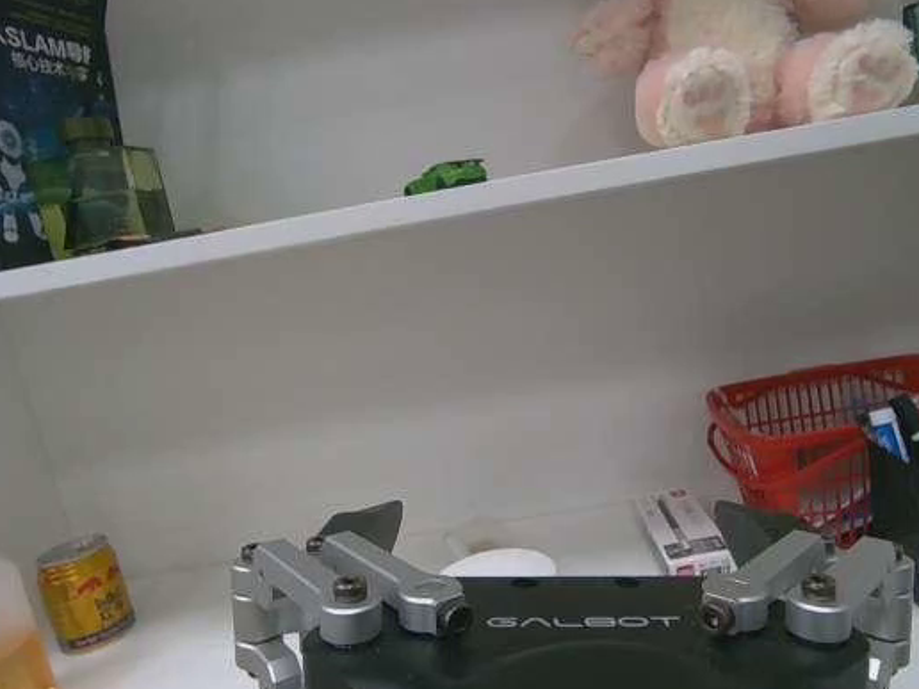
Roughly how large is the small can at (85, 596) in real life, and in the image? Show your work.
Actual size: about 9.8 cm
Opposite edges: (69, 543), (101, 645)
Size in the image = sqrt((101 - 69)^2 + (645 - 543)^2) = 107 px
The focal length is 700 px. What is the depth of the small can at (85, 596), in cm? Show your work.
Depth = focal length * actual size / size in the image = 700 * 9.8 / 107 = 64.1 cm
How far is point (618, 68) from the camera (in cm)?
55.4
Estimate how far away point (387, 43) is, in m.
0.667
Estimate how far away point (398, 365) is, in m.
0.731
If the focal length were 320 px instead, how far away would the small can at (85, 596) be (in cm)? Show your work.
Depth = focal length * actual size / size in the image = 320 * 9.8 / 107 = 29.3 cm
